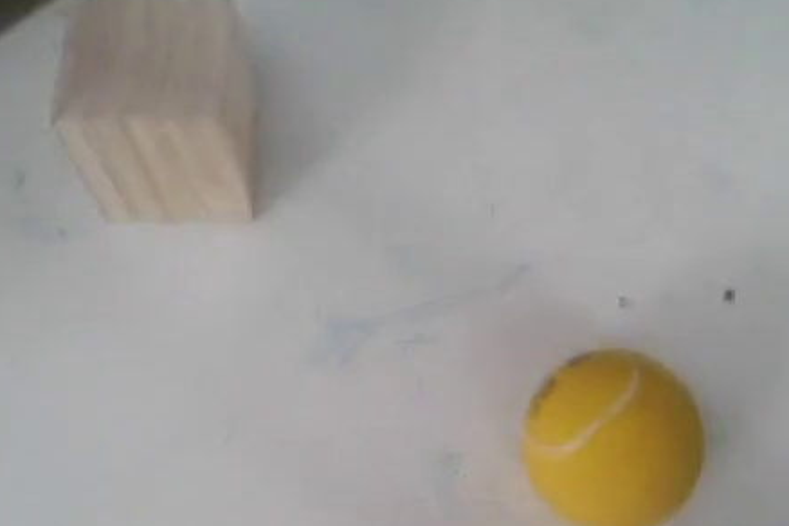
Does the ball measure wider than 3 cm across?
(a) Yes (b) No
a
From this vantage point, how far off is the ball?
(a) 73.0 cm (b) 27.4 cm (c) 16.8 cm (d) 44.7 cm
b
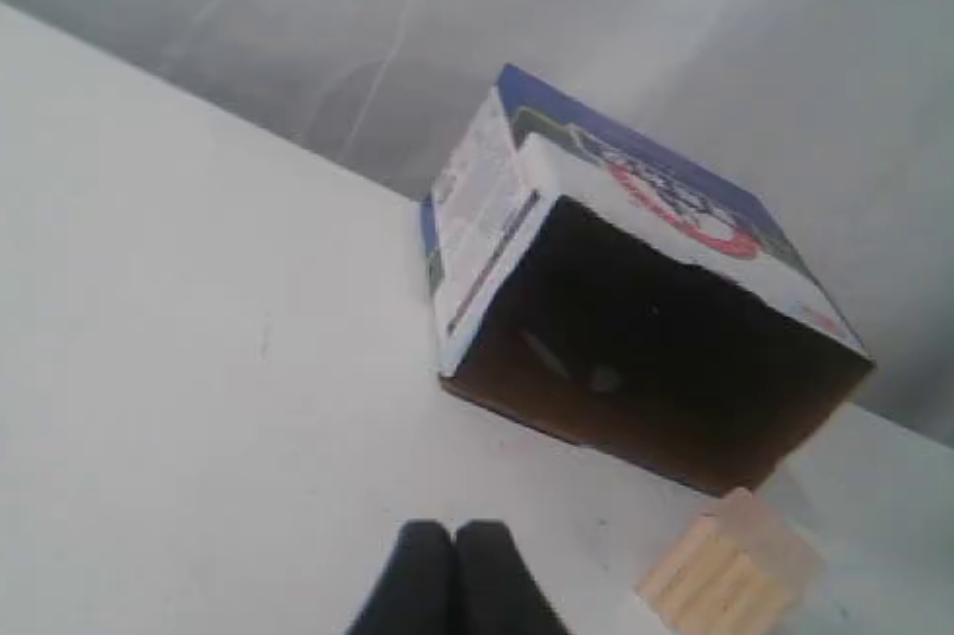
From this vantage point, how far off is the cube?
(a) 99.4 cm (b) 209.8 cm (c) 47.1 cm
c
